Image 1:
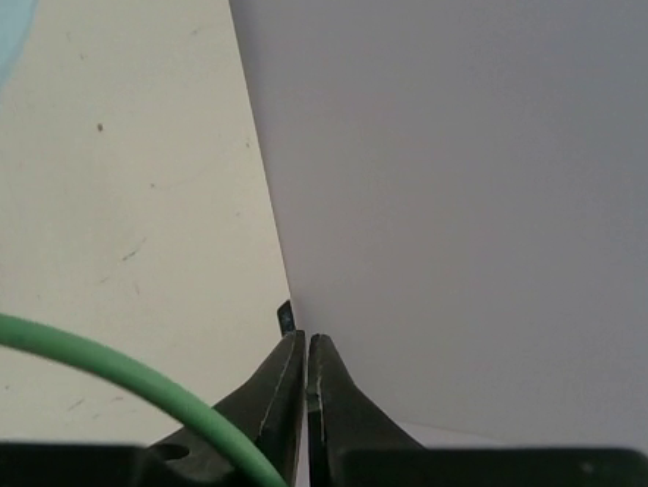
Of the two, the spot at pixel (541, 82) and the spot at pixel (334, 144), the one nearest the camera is the spot at pixel (541, 82).
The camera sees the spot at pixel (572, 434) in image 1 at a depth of 658 mm.
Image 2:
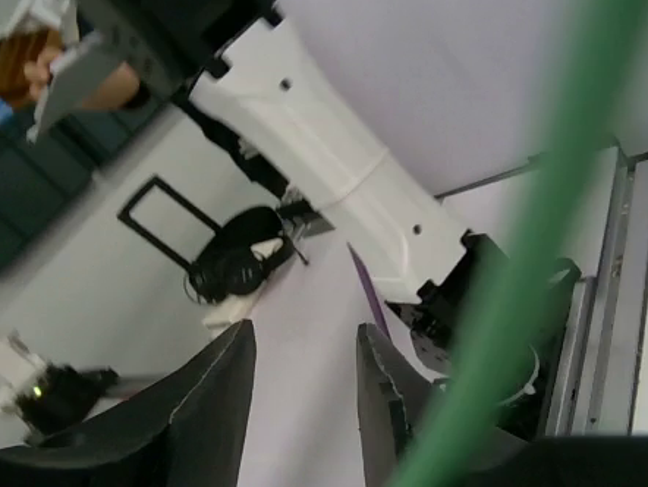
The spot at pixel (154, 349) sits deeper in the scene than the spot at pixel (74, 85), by 1655 mm.
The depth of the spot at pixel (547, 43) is 580 mm.
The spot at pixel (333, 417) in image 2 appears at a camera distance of 585 mm.
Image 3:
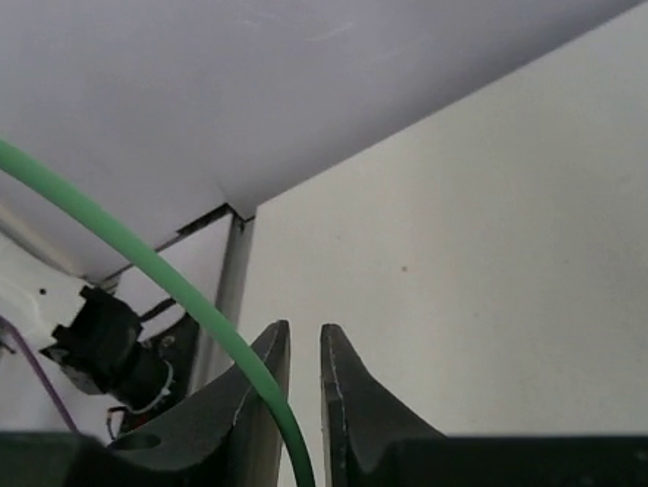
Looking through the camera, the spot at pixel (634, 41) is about 601 mm away.
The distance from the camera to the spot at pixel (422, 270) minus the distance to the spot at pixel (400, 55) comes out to -173 mm.
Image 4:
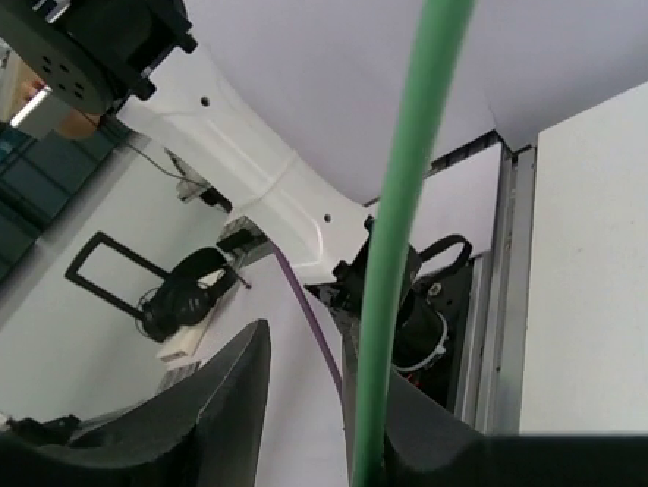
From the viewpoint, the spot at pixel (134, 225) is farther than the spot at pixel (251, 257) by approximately 1675 mm.
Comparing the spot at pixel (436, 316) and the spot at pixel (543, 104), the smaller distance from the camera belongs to the spot at pixel (436, 316).
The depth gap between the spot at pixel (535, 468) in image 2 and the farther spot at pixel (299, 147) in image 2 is 309 mm.
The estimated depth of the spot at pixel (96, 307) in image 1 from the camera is 479 mm.
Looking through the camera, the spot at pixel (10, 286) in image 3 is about 498 mm away.
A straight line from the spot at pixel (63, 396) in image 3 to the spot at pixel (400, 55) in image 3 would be 625 mm long.
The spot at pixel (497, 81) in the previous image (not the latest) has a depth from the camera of 695 mm.
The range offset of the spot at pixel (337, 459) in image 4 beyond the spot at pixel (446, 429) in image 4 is 444 mm.
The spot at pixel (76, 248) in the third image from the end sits 2246 mm from the camera.
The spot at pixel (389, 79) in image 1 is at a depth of 591 mm.
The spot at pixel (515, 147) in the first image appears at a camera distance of 560 mm.
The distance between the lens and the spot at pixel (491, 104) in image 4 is 693 mm.
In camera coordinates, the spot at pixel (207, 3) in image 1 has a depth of 593 mm.
